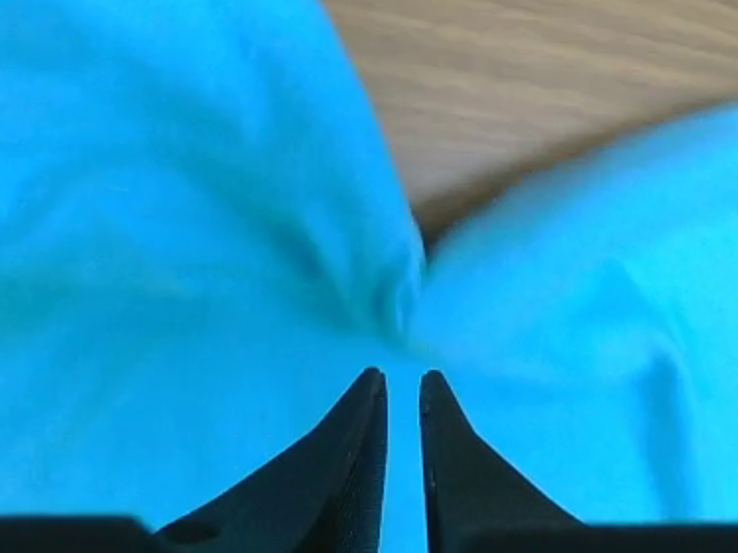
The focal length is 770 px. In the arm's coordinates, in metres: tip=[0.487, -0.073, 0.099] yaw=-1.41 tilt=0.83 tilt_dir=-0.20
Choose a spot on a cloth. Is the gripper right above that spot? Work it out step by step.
Cloth: at (109, 245)
Where the gripper would land: (318, 330)
Offset right in the picture ≈ -0.053 m
Offset up in the picture ≈ 0.026 m
Picture right, in the arm's axes = (cos(yaw), sin(yaw)) = (cos(-1.41), sin(-1.41)) = (0.160, -0.987)
Picture up, in the arm's axes = (-sin(yaw), cos(yaw)) = (0.987, 0.160)
Move = offset right × picture right + offset up × picture up = -0.053 × (0.160, -0.987) + 0.026 × (0.987, 0.160) = (0.017, 0.056) m
Target = tip + move = (0.487, -0.073) + (0.017, 0.056) = (0.504, -0.017) m
Length of the move = √(0.017² + 0.056²) = 0.059 m
Lined up (within 0.02 m)? 0.059 ≥ 0.02, so no
